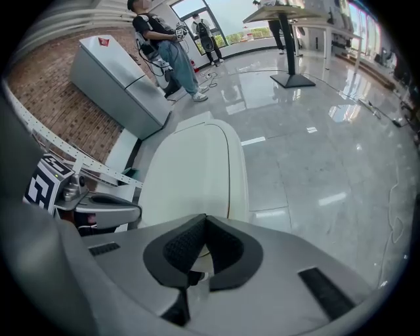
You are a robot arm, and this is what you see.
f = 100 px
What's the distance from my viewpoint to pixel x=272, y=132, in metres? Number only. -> 0.545
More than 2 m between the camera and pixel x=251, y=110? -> no
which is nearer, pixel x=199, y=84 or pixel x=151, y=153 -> pixel x=151, y=153
